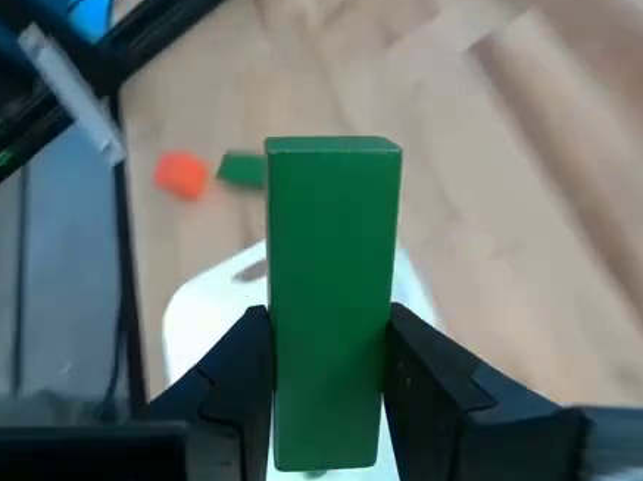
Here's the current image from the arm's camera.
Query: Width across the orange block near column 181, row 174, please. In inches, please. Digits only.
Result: 1.7
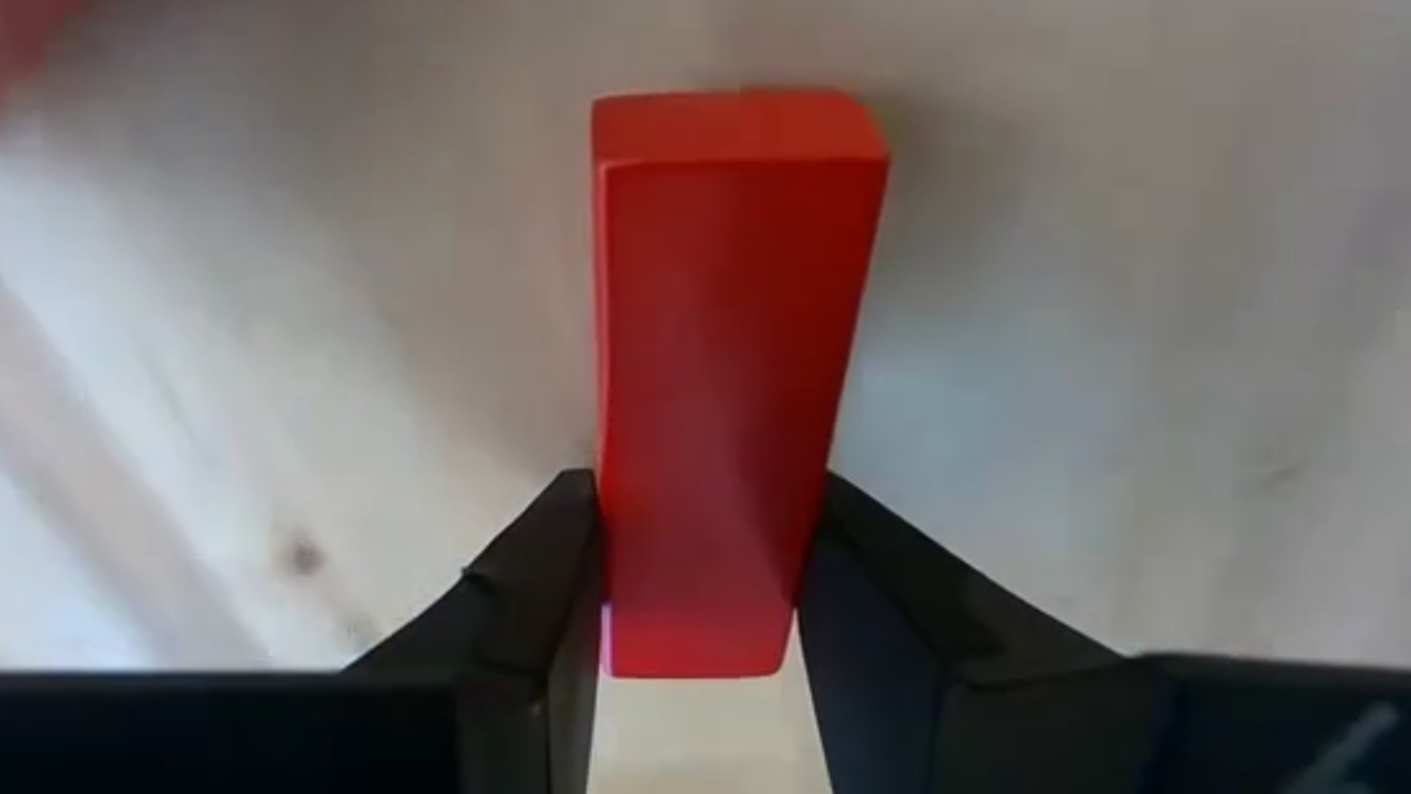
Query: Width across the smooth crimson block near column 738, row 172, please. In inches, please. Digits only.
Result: 0.9
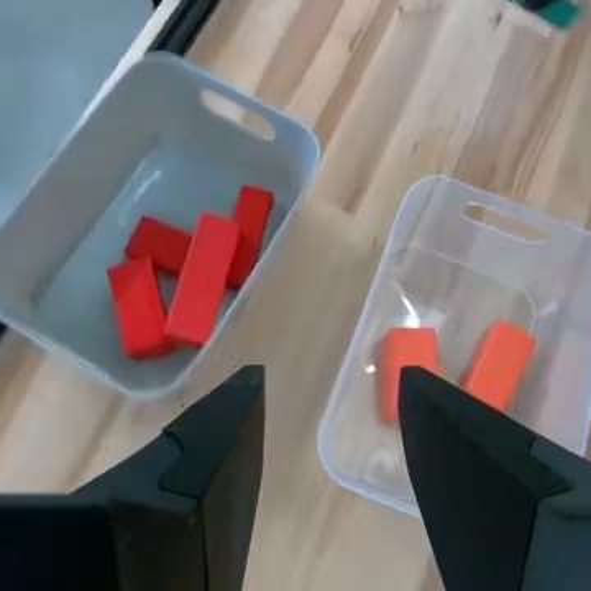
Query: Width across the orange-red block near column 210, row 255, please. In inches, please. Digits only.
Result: 1.1
